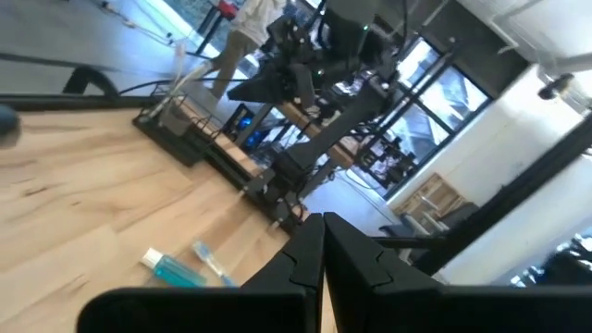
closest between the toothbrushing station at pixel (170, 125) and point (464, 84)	The toothbrushing station at pixel (170, 125).
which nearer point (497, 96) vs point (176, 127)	Point (176, 127).
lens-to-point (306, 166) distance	26 inches.
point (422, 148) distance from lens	169 inches.
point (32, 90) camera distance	68 inches.
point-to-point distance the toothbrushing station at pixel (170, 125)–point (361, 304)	24 inches.
